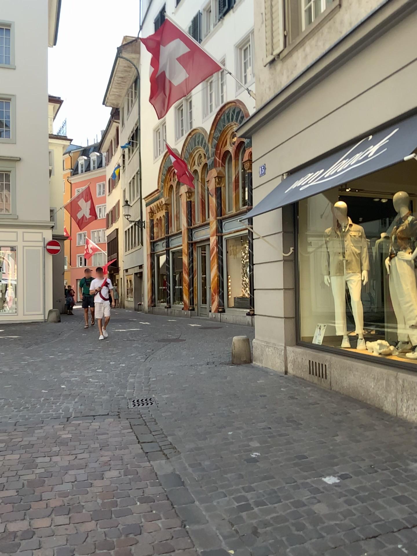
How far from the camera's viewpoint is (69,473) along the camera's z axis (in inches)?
128

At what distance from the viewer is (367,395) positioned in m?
4.80

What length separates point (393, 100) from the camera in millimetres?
4523

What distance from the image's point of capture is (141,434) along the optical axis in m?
4.09

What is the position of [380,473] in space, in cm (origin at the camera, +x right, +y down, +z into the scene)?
(116, 134, 314)

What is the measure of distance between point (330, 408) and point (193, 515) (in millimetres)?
2363

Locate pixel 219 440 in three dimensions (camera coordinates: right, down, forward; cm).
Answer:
(8, 139, 390)

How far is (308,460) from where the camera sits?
3.41m

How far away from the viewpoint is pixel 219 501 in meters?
2.87

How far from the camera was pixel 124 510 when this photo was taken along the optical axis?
108 inches

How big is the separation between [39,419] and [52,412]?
21 cm

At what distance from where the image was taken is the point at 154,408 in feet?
16.0

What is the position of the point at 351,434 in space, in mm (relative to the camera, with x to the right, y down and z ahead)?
(1204, 1335, 3910)

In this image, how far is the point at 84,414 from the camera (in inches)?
183

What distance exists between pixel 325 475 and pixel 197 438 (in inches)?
47.8
